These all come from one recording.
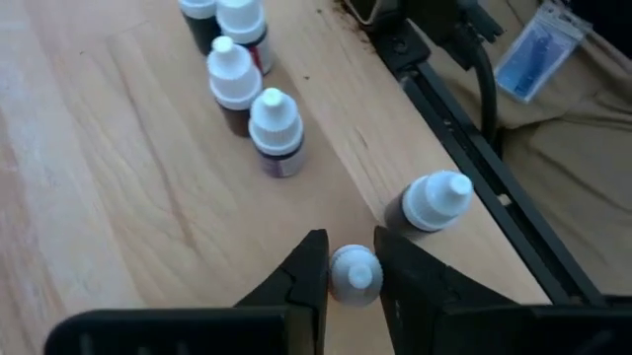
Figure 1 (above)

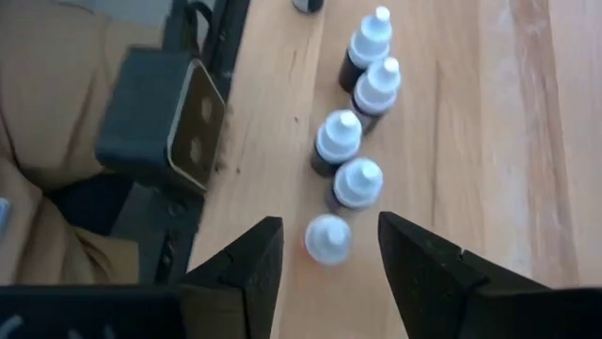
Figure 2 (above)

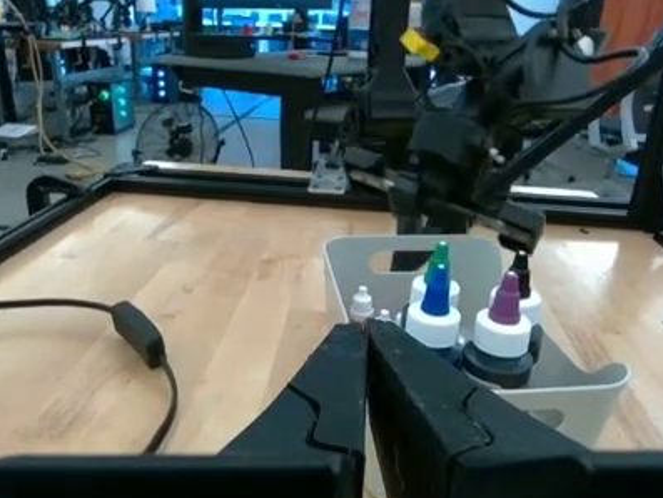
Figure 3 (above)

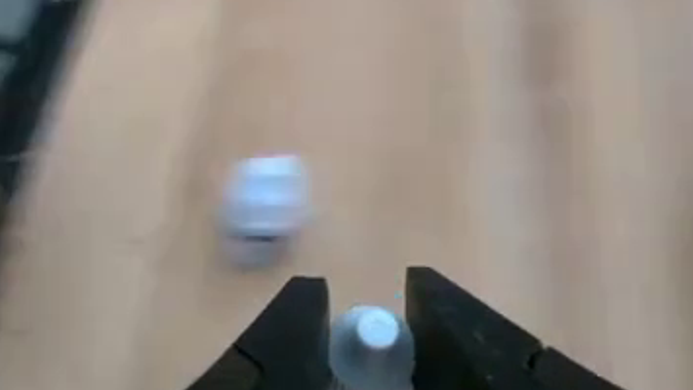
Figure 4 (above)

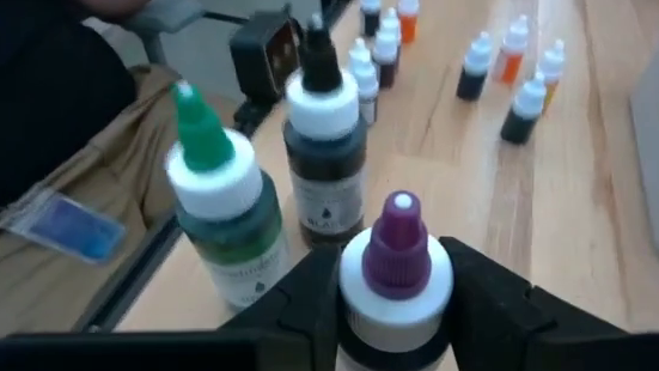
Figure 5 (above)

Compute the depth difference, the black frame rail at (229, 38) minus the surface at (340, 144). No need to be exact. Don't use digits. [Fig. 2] six centimetres
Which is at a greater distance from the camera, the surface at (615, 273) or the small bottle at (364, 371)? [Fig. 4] the surface at (615, 273)
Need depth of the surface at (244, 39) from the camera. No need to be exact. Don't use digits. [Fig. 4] twenty-three centimetres
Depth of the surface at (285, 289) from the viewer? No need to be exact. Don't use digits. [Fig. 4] ten centimetres
